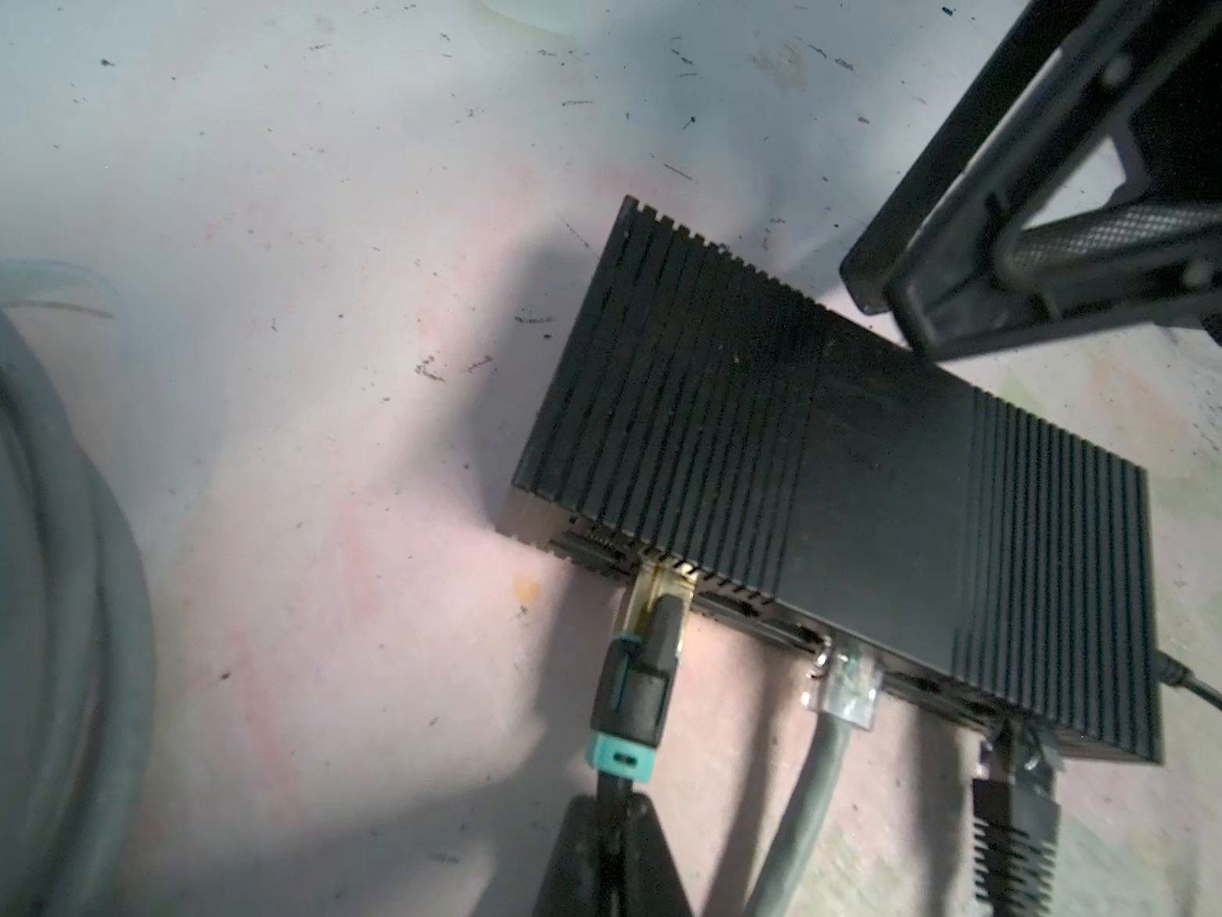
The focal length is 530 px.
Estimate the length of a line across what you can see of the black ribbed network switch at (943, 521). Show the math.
Real size ~ 14.6 cm
Endpoints: (560, 362), (1153, 609)
Apparent size = sqrt((1153 - 560)**2 + (609 - 362)**2) = 642 px
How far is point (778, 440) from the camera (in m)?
0.111
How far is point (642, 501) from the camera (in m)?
0.099
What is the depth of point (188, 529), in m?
0.100
